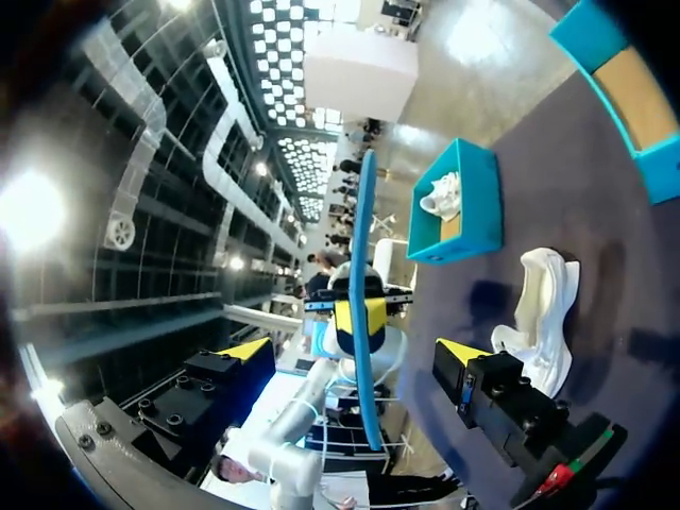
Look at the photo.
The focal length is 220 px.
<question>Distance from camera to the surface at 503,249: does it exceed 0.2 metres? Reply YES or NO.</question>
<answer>YES.</answer>
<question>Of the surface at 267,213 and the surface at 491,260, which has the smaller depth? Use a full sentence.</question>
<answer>The nearer to the camera, of the surface at 267,213 and the surface at 491,260, is the surface at 491,260.</answer>
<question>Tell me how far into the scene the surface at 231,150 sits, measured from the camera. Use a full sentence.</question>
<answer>The photo places the surface at 231,150 at a depth of 5.24 metres.</answer>
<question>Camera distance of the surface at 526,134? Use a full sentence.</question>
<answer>The distance between the lens and the surface at 526,134 is 0.37 metres.</answer>
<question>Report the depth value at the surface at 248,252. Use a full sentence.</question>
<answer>The surface at 248,252 lies at roughly 7.13 metres from the camera.</answer>
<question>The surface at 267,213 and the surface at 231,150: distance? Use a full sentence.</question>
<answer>From the surface at 267,213 to the surface at 231,150 it is 2.80 metres.</answer>
